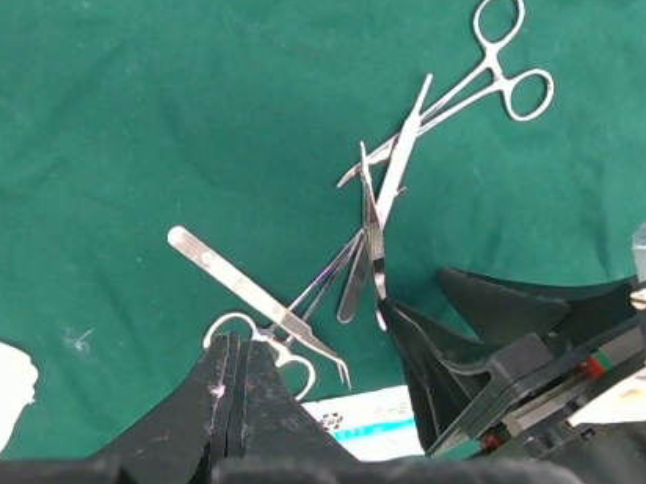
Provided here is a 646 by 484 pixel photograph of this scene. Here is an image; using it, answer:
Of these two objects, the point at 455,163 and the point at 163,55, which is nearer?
the point at 163,55

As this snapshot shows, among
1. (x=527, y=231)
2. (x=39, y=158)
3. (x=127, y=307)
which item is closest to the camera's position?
(x=39, y=158)

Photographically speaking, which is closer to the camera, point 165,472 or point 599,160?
point 165,472

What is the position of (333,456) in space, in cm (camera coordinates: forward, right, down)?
(7.5, 0.1, 2.7)

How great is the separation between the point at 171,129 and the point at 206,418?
0.635 ft

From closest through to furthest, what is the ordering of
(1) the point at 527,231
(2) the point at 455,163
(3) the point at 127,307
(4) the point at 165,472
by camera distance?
(4) the point at 165,472
(3) the point at 127,307
(2) the point at 455,163
(1) the point at 527,231

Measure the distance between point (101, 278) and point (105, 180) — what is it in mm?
43

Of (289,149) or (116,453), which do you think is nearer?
(116,453)

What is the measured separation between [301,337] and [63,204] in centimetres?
13.0

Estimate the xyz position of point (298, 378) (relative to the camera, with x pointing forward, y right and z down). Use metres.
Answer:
(0.313, -0.013, 0.070)

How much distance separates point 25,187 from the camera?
244 millimetres

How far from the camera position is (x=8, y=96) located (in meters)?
0.234

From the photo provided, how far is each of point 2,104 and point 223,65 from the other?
0.091 m

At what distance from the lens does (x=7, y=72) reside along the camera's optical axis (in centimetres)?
23.2

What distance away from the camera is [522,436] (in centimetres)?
19.8

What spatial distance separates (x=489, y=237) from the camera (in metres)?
0.337

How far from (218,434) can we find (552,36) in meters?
0.298

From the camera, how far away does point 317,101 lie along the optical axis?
0.284 m

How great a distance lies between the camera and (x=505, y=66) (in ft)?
1.034

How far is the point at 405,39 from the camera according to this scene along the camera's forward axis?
0.959ft

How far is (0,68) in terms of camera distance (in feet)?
0.758

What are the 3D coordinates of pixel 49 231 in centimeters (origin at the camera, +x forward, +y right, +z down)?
(25.2, -11.6, -0.5)

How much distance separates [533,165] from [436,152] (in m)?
0.059
